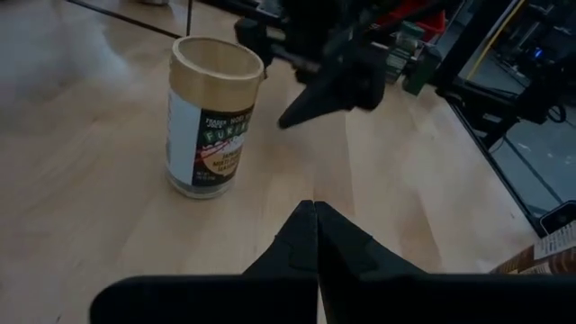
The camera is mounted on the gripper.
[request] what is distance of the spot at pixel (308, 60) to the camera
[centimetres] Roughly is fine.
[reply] approx. 30 cm
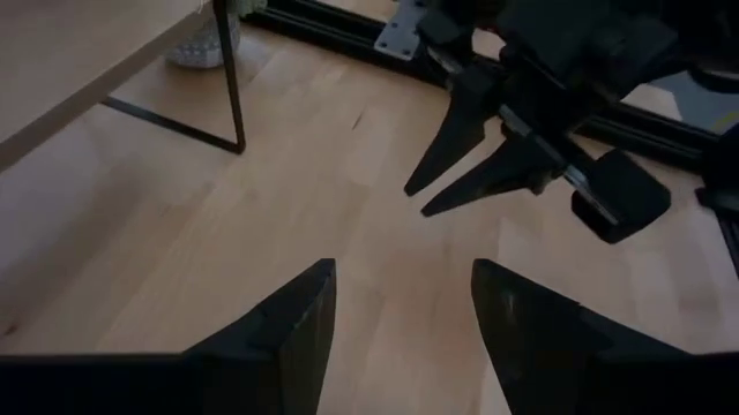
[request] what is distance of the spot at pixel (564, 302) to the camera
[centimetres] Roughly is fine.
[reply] approx. 8 cm
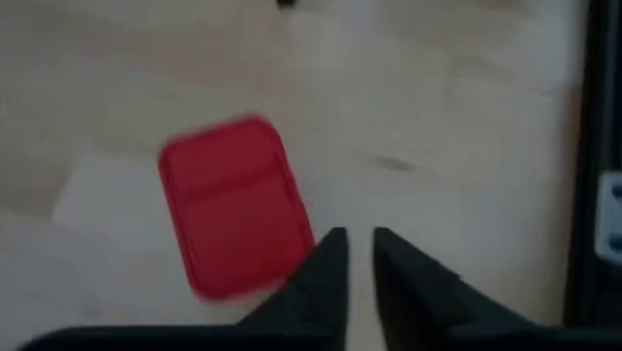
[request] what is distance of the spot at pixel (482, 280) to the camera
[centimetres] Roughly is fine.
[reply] approx. 22 cm
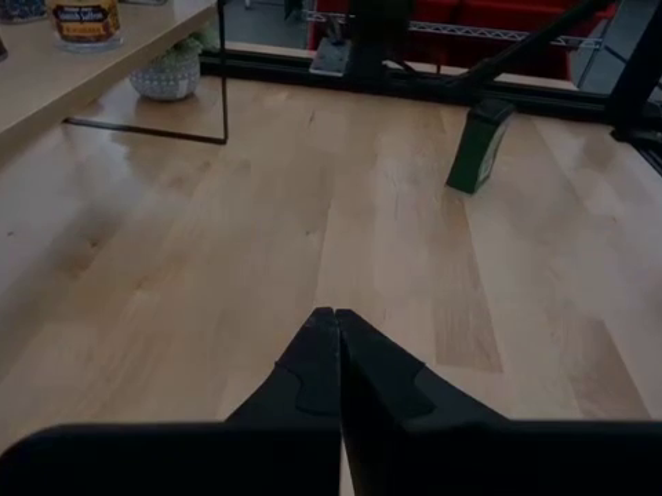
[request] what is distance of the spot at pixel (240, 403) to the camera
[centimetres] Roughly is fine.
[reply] approx. 26 cm
